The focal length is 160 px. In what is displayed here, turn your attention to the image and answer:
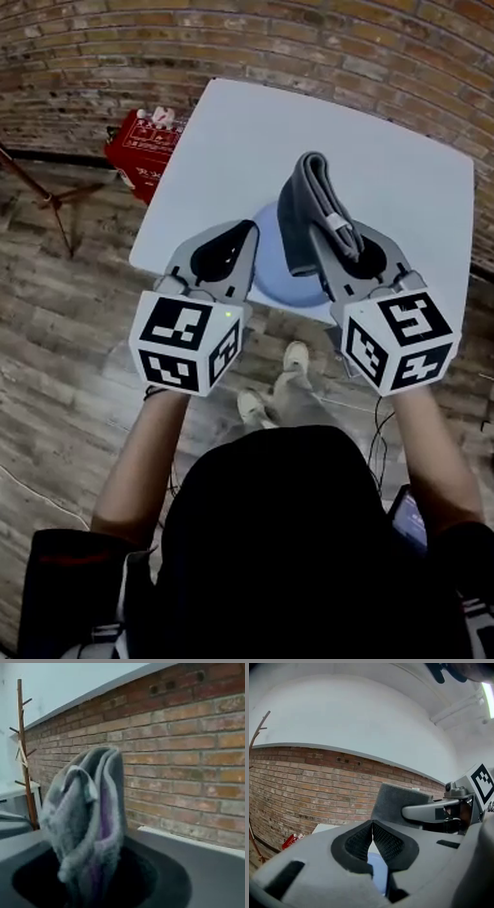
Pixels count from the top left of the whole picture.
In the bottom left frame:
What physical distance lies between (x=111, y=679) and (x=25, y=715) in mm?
1198

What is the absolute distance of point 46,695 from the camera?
3.070ft

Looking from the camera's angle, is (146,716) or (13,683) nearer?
(146,716)

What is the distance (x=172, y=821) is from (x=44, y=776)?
54.30 inches

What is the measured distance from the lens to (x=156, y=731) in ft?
2.208

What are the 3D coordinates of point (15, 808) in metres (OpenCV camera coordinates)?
(-1.714, 0.460, 2.354)

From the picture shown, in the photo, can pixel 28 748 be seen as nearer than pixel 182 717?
No

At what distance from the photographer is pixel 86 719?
37.14 inches

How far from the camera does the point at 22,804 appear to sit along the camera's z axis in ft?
7.915

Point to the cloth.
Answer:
(89, 804)

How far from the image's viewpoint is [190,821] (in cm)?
68.3

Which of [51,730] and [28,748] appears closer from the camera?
[51,730]

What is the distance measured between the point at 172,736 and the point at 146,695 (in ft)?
0.699

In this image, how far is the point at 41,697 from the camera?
1.003 meters

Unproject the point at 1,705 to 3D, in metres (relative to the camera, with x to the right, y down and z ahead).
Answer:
(-1.911, -1.211, 1.905)

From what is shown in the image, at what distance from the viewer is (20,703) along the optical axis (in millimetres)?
913

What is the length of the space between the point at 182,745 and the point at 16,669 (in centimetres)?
198.5

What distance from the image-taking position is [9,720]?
5.988 ft
